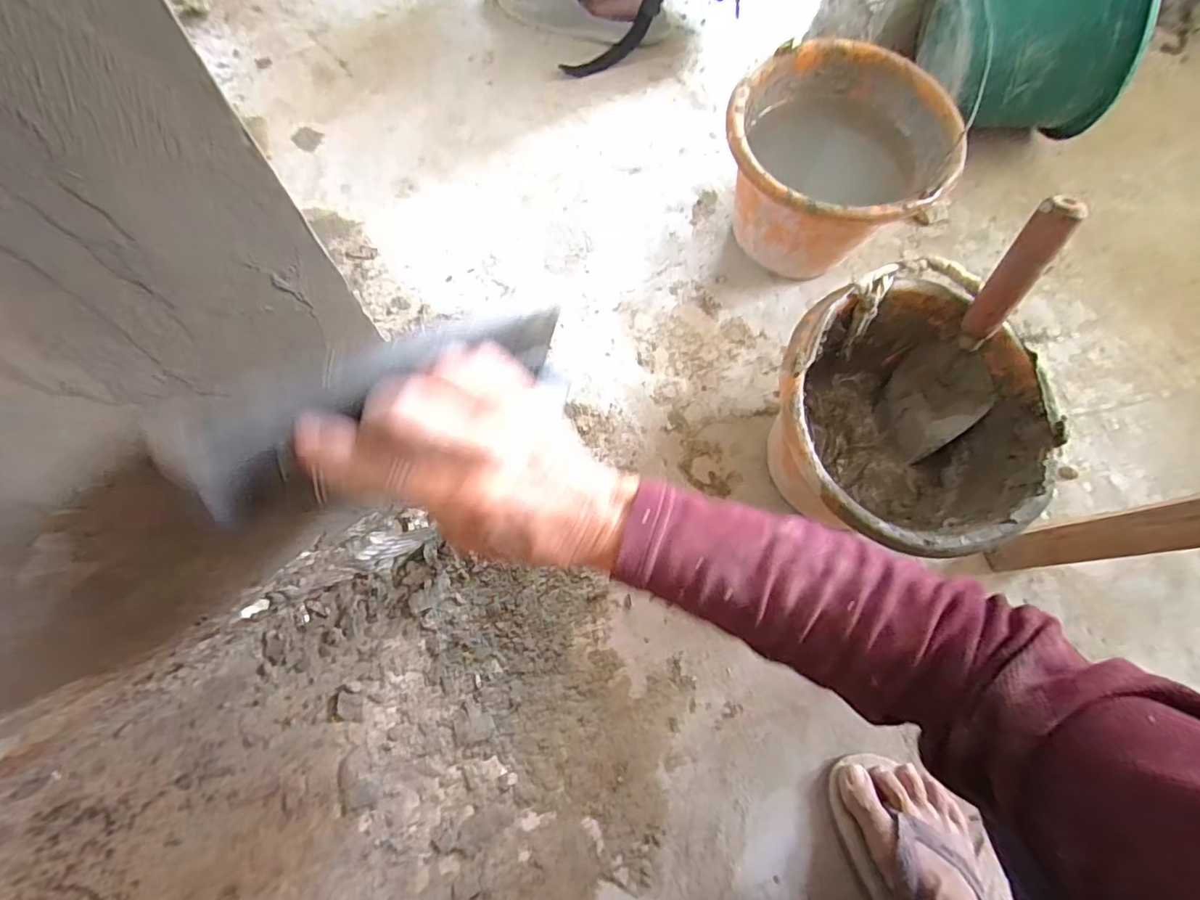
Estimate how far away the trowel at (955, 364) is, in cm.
52.2
